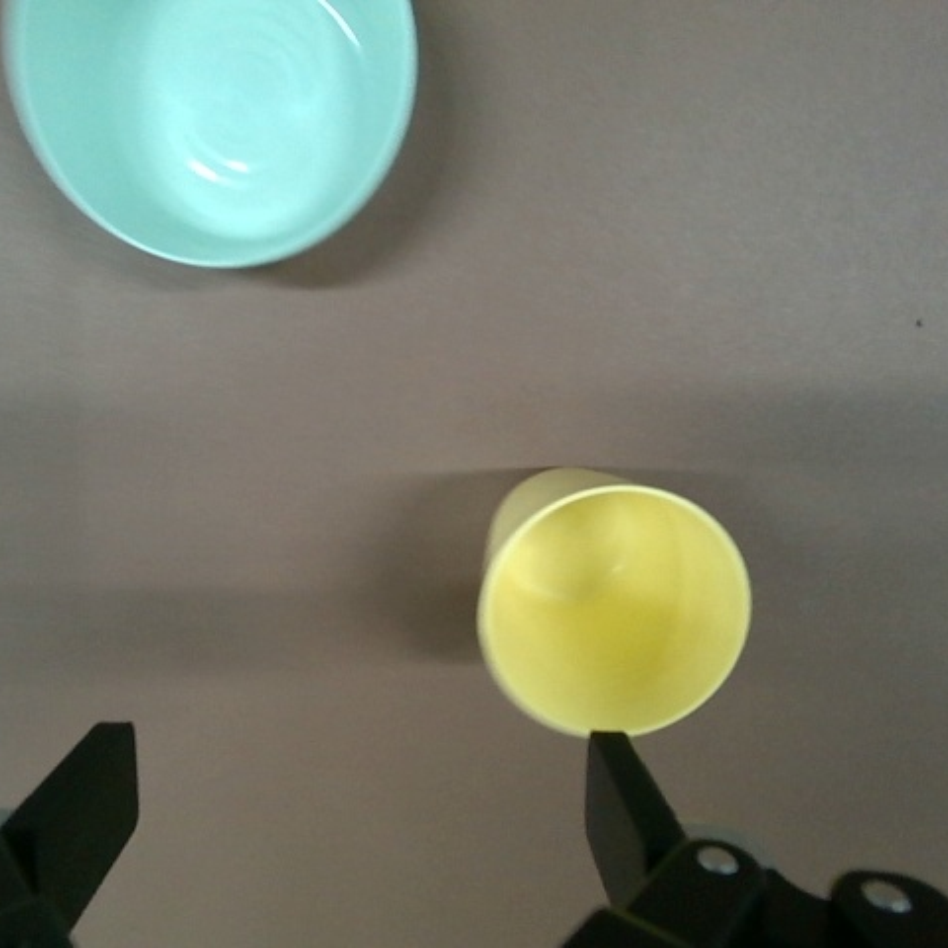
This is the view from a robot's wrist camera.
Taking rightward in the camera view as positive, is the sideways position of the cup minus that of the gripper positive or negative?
positive
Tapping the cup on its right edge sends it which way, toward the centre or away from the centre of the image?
toward the centre
